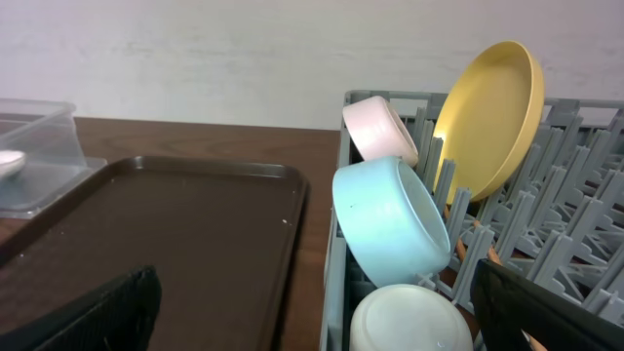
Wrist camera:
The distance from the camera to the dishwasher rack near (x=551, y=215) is 355 mm.
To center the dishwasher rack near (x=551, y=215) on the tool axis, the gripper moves 273 mm right and 120 mm down.
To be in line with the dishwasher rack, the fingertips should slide 273 mm right.
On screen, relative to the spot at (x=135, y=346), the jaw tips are higher.
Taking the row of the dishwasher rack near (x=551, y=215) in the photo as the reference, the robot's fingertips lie below it.
